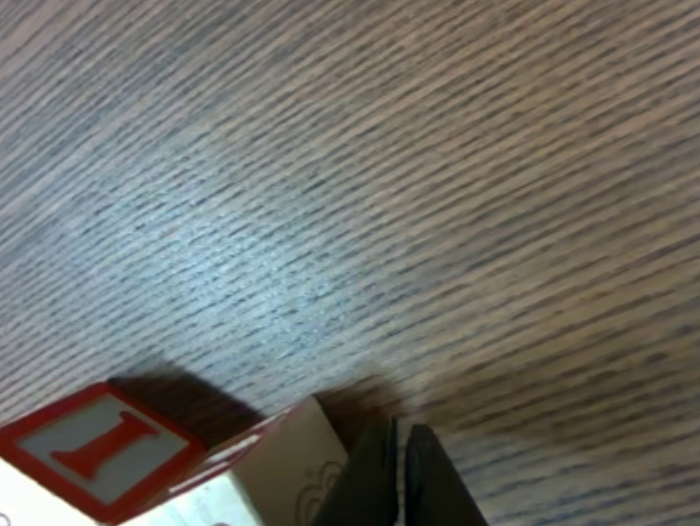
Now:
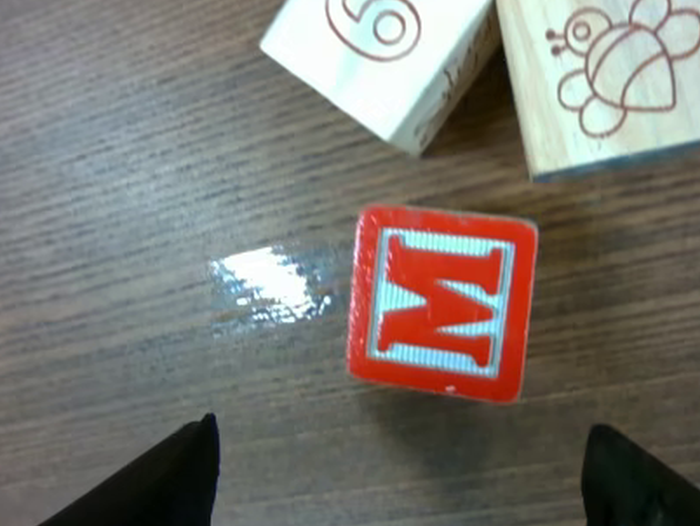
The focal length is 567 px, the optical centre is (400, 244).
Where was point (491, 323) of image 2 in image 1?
out of view
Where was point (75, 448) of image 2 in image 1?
out of view
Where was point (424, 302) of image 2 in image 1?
out of view
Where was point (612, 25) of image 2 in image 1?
out of view
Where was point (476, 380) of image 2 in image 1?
out of view
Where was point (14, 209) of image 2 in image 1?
out of view
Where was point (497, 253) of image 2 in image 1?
out of view
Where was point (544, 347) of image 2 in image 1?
out of view
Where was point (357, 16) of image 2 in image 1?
out of view
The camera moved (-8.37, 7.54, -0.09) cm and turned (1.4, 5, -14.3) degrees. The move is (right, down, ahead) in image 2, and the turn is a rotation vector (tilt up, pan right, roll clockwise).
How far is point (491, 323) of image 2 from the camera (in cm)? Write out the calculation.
Same point in image 1: out of view, so can't triangulate
Depth by eye ≈ 9.2 cm
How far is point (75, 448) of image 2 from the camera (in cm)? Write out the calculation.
Same point in image 1: out of view, so can't triangulate
Depth by eye ≈ 14.8 cm
